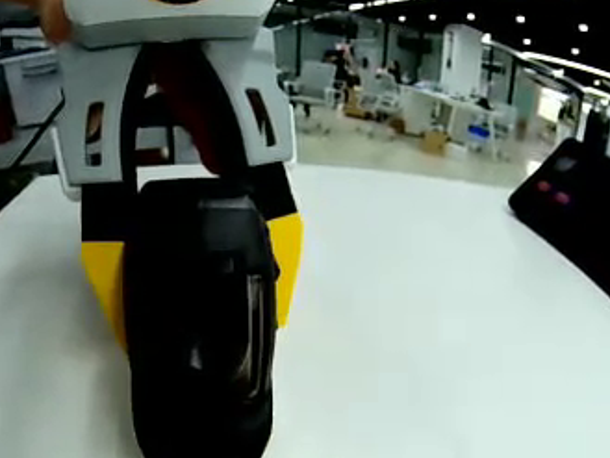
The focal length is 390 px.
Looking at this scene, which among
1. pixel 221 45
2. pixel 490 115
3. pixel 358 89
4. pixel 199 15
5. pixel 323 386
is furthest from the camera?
pixel 358 89

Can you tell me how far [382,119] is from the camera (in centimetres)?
475.4

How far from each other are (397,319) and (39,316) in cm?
21.9

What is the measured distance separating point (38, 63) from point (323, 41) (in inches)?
195.88

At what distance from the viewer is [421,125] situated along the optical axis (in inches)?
175.79

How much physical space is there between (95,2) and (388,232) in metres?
0.302

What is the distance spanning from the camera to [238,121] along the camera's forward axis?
0.159 m

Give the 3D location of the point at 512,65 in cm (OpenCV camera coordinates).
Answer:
(312.1, -237.2, 477.8)

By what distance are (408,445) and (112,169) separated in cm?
17.2

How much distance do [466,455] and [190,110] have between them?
202 millimetres

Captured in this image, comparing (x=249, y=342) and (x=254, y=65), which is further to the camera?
(x=254, y=65)

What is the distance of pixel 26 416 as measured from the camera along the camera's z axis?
126 mm

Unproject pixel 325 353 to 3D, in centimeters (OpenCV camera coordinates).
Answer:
(1.2, 6.5, 20.2)

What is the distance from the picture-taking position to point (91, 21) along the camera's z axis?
100 millimetres

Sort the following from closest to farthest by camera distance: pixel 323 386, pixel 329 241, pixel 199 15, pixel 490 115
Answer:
pixel 199 15
pixel 323 386
pixel 329 241
pixel 490 115

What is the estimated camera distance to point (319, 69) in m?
4.828

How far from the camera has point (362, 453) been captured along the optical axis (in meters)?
0.146

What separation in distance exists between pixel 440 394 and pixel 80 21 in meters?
0.223

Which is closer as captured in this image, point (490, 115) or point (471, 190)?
point (471, 190)

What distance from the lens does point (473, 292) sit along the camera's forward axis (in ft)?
0.918

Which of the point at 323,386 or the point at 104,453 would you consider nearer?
the point at 104,453

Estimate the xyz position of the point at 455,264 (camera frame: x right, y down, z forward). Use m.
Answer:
(0.128, 0.026, 0.315)

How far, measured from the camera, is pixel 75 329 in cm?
18.6
